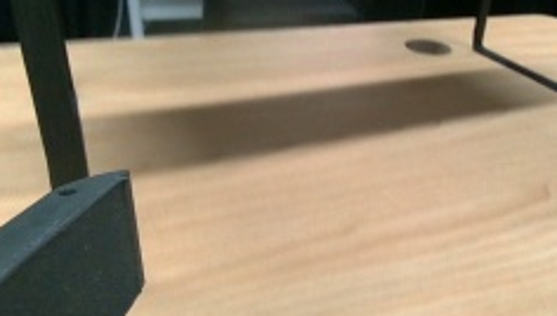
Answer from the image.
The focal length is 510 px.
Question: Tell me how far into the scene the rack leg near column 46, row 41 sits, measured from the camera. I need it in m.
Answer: I'd say 0.201 m.

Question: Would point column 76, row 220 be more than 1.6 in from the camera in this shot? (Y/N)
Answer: Y

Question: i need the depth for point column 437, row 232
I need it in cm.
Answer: 29.0 cm, roughly.

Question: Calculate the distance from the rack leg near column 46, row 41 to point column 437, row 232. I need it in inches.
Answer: Looks like 8.6 in.

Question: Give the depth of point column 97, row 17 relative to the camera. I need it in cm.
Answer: Somewhere near 204.3 cm.

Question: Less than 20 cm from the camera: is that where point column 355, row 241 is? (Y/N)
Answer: N

